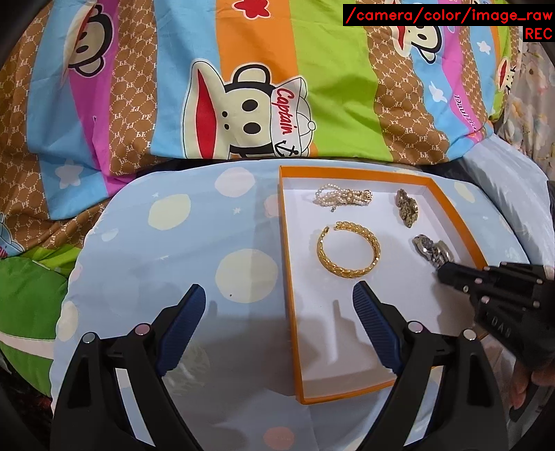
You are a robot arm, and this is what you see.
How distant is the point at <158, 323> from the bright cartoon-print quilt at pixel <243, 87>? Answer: 316 millimeters.
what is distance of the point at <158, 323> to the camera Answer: 74 millimeters.
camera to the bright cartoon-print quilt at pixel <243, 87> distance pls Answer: 269 millimeters.
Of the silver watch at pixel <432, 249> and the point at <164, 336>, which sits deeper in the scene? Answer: The silver watch at pixel <432, 249>.
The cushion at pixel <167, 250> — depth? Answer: 178 millimeters.
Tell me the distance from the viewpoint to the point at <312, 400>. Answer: 81 millimeters.
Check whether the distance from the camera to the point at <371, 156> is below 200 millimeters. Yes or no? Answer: No.
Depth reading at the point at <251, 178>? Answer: 245 millimeters.
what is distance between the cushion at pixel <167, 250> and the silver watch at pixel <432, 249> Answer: 262 millimeters.
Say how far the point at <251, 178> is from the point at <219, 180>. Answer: 38 millimeters.
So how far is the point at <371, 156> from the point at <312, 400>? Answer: 362 millimeters.
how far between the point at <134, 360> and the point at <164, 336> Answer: 18 millimeters.
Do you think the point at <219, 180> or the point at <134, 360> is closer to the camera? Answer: The point at <134, 360>.
